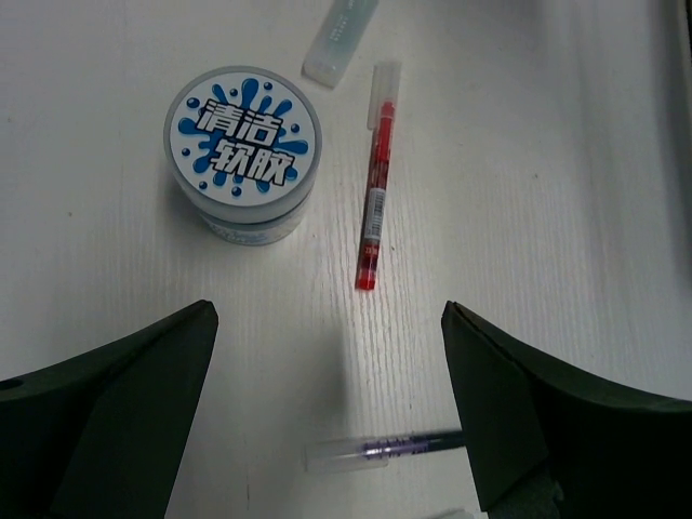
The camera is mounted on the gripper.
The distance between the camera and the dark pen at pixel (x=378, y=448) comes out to 23.1 cm.
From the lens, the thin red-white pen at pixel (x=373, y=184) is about 24.4 cm away.
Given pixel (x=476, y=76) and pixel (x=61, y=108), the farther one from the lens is pixel (x=476, y=76).
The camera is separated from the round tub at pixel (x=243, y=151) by 17.2 cm.
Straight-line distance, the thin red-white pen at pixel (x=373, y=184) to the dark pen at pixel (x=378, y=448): 14.7 cm.
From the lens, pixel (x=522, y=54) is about 28.2 cm away.
